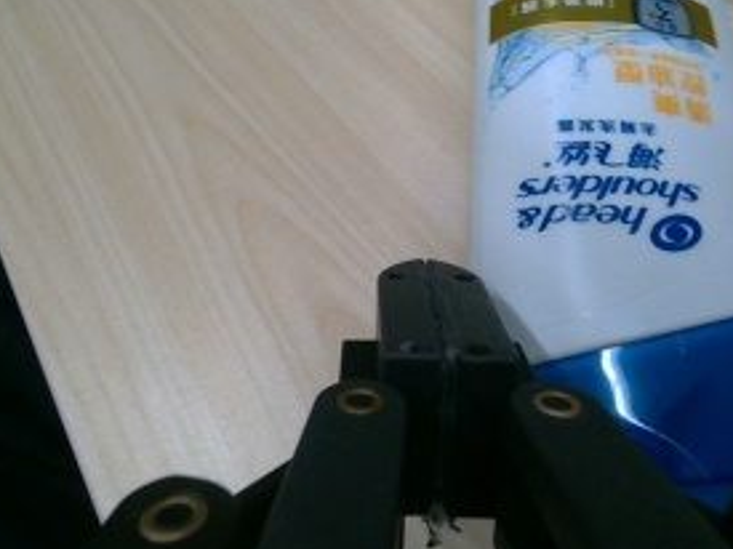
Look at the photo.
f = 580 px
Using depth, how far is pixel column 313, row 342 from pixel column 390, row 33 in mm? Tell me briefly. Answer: Roughly 105 millimetres in a straight line.
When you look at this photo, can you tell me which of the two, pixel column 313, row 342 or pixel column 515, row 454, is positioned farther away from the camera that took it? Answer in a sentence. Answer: Pixel column 313, row 342 is deeper.
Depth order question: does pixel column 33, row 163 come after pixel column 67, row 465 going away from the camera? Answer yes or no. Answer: no
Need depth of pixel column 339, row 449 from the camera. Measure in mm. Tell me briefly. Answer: Roughly 62 millimetres.
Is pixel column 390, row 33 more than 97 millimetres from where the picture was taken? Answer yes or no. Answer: yes
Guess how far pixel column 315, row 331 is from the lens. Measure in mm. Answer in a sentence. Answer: I'd estimate 143 millimetres.
